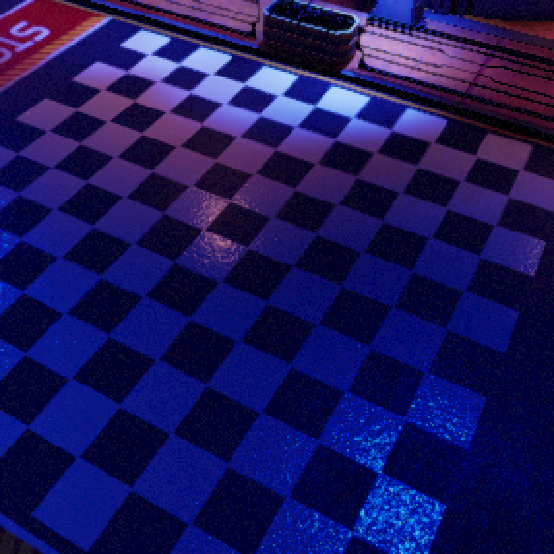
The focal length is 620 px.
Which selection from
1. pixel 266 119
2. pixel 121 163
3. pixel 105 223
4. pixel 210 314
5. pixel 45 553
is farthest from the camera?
pixel 266 119

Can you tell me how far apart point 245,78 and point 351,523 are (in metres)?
10.6

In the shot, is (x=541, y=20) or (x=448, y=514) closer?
(x=448, y=514)

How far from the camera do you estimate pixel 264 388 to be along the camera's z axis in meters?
9.09

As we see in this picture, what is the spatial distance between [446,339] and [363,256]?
6.91ft

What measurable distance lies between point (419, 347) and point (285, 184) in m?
4.34

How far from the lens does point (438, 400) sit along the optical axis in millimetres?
9034

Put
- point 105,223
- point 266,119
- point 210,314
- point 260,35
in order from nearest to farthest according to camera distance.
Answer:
point 210,314 → point 105,223 → point 266,119 → point 260,35

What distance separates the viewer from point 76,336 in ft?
31.6

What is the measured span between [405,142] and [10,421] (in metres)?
9.27

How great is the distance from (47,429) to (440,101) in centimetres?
1049

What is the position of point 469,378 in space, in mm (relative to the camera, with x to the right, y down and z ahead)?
(2853, 1527, 9292)

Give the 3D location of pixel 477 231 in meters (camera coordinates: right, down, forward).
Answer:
(3.62, -0.81, 11.40)

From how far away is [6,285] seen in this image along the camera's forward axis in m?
10.3

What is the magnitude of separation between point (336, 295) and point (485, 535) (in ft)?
13.8

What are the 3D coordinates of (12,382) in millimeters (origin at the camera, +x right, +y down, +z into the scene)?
(-3938, 1578, 9045)

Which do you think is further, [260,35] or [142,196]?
[260,35]

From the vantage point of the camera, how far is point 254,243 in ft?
36.4

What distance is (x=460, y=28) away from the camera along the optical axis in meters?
16.1

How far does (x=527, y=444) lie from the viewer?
8.60 m

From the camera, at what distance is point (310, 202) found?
11844 millimetres

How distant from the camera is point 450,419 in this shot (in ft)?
29.0

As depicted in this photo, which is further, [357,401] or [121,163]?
[121,163]
